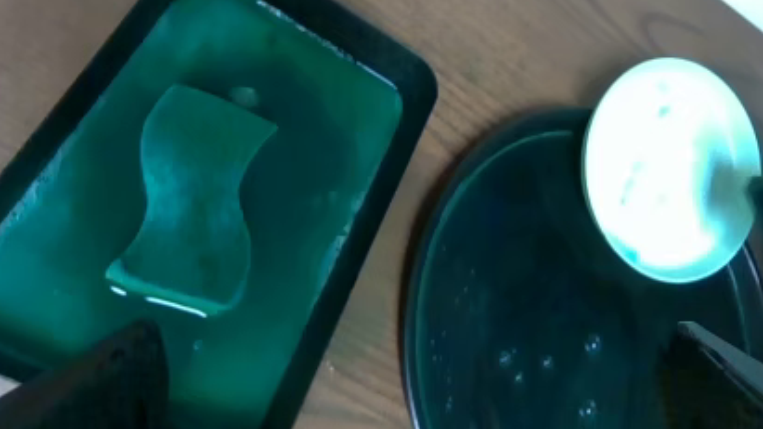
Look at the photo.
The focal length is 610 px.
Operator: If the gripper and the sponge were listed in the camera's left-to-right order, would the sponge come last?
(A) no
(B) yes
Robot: A
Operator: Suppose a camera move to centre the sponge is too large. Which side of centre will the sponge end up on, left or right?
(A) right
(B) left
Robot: A
